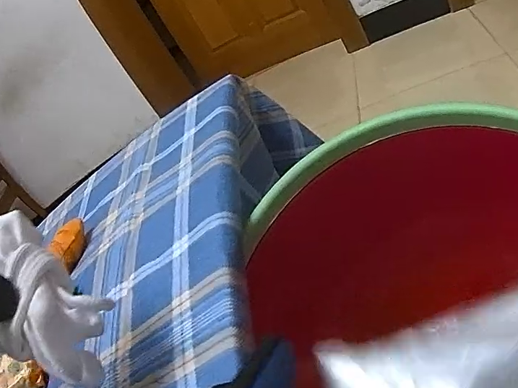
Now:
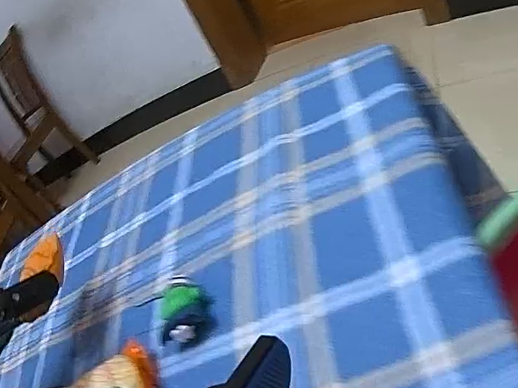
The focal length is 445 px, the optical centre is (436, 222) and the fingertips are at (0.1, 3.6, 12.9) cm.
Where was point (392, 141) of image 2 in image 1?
[203, 152]
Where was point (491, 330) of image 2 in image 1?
[215, 276]
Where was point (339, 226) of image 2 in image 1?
[156, 223]
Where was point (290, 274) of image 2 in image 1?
[122, 264]
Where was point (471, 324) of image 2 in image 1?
[205, 274]
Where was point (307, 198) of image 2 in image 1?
[143, 207]
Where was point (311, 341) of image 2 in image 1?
[124, 307]
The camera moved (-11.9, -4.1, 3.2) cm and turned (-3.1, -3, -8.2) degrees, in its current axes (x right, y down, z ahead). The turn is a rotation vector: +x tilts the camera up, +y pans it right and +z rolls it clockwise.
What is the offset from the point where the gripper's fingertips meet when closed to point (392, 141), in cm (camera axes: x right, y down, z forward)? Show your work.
In image 1: (203, 152)
Lens distortion: too large to triangulate
Depth by eye ≈ 26.4 cm
Right of the camera = (x − centre x) × depth / focal length = (392 − 436) × 26.4 / 445 = -2.6 cm
Down from the camera = (y − centre y) × depth / focal length = (141 − 222) × 26.4 / 445 = -4.8 cm
Offset = (right, down, depth) − fingertips = (-2.6, -4.8, 26.4) − (0.1, 3.6, 12.9) = (-2.7, -8.4, 13.5) cm
Between the fingers? no
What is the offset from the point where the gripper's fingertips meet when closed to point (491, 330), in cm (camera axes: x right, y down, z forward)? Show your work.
In image 1: (215, 276)
Lens distortion: too large to triangulate
Depth by eye ≈ 16.9 cm
Right of the camera = (x − centre x) × depth / focal length = (491 − 436) × 16.9 / 445 = 2.1 cm
Down from the camera = (y − centre y) × depth / focal length = (330 − 222) × 16.9 / 445 = 4.1 cm
Offset = (right, down, depth) − fingertips = (2.1, 4.1, 16.9) − (0.1, 3.6, 12.9) = (2.0, 0.5, 4.0) cm
Between the fingers? no
